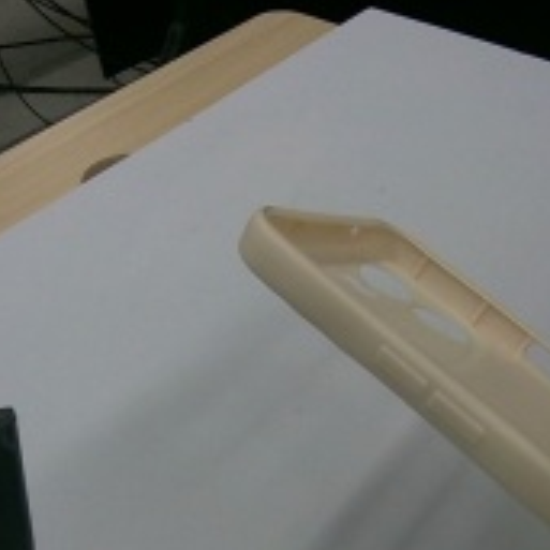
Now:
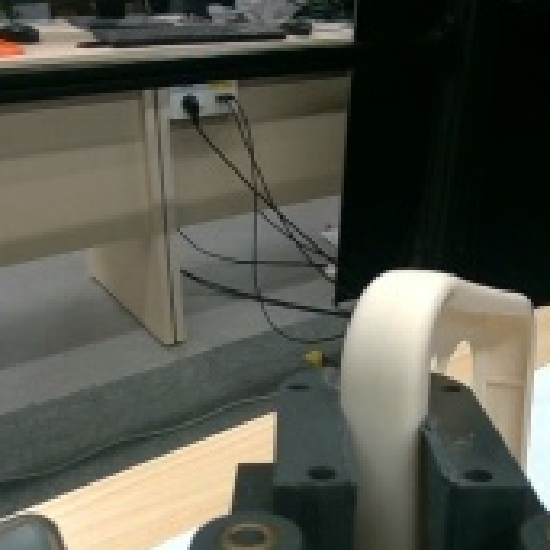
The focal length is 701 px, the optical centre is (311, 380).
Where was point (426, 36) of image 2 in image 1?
out of view
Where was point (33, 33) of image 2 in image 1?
out of view
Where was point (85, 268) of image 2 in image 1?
out of view
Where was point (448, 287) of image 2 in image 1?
moved
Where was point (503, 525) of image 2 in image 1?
on the gripper
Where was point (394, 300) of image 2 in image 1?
moved
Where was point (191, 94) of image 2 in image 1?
out of view
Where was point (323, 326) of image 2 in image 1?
hidden
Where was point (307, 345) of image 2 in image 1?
hidden
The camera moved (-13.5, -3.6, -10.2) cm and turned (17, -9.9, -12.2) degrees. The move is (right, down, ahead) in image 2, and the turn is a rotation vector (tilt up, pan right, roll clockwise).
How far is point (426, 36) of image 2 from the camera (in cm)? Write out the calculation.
In image 1: out of view, so can't triangulate
Estimated depth ≈ 136.7 cm
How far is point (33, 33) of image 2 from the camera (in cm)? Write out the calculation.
In image 1: out of view, so can't triangulate
Estimated depth ≈ 151.1 cm
